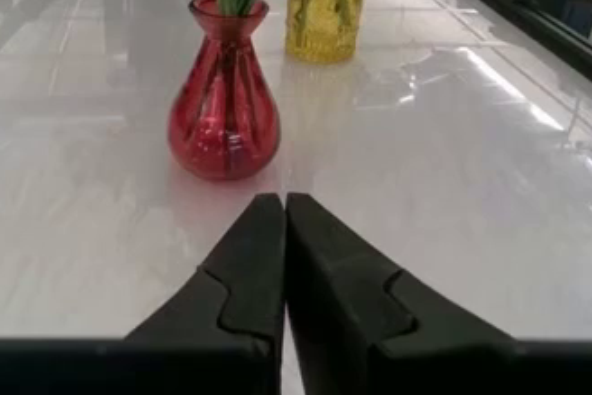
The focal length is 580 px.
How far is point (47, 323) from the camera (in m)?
0.245
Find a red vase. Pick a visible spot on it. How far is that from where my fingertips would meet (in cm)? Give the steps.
Where the fingertips would meet: pixel (285, 220), depth: about 10.9 cm
Red vase: pixel (222, 119), depth: about 33.1 cm
Ahead = object depth - fingertip depth = 33.1 - 10.9 = 22.2 cm
Right of the fingertips: about -1.4 cm
Down from the fingertips: about -2.0 cm
Straight-line distance = sqrt(ahead^2 + right^2 + down^2) = sqrt(22.2^2 + (-1.4)^2 + (-2.0)^2) = 22.3 cm
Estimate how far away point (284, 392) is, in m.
0.219
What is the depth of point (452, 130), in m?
0.411
